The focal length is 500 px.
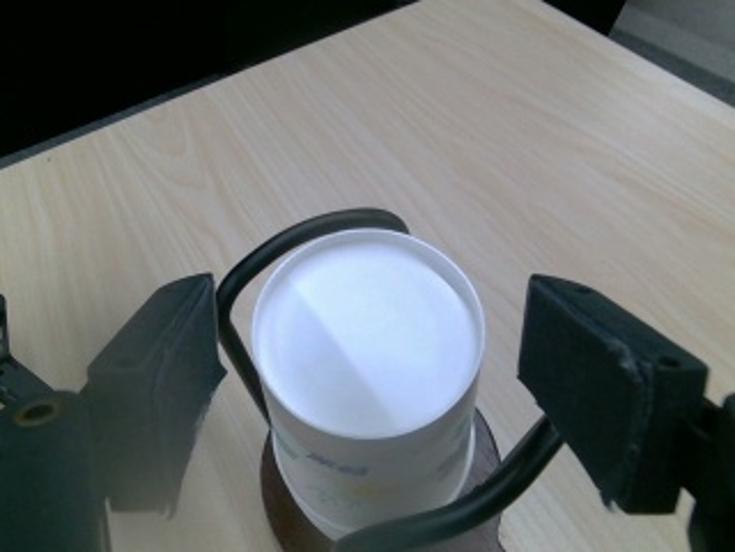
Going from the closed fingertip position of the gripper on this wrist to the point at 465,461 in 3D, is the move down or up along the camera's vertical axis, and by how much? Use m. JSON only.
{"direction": "down", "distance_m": 0.049}

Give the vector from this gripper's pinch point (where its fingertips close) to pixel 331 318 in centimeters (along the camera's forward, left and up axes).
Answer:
(1.2, 0.8, -0.4)

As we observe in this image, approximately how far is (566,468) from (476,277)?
0.355ft

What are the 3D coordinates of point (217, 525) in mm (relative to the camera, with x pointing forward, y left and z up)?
(221, 69, -113)

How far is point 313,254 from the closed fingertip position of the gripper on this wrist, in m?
0.028

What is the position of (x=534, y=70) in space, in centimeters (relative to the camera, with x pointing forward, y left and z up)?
(39.9, -12.9, 16.0)

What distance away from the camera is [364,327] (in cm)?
12.3

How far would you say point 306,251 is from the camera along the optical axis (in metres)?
0.132

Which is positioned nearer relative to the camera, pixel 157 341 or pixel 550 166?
pixel 157 341

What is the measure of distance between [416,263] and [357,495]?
64mm

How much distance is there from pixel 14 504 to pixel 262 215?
0.288m

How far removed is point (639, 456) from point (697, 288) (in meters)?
0.257

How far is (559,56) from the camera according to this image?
1.338 feet

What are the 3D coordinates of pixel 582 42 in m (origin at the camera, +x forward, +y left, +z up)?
(0.418, -0.173, 0.189)

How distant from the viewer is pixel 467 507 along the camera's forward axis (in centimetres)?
10.7

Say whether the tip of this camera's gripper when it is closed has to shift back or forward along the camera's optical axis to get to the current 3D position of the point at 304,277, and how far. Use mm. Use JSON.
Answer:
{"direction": "forward", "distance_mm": 19}

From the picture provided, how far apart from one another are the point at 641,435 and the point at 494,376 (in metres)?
0.192

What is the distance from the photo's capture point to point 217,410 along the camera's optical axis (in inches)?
9.90

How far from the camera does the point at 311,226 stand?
15.1 cm

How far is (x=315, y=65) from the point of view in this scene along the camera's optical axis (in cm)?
41.8

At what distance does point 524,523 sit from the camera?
8.80 inches

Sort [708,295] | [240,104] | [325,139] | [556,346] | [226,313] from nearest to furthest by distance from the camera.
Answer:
[556,346] < [226,313] < [708,295] < [325,139] < [240,104]

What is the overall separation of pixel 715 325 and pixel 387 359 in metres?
0.233

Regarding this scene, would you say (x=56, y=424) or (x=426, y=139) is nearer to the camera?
(x=56, y=424)

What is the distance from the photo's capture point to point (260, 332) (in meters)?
0.123

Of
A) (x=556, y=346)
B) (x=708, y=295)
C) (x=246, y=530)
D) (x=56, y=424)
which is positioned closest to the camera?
(x=56, y=424)

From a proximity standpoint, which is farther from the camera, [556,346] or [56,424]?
[556,346]
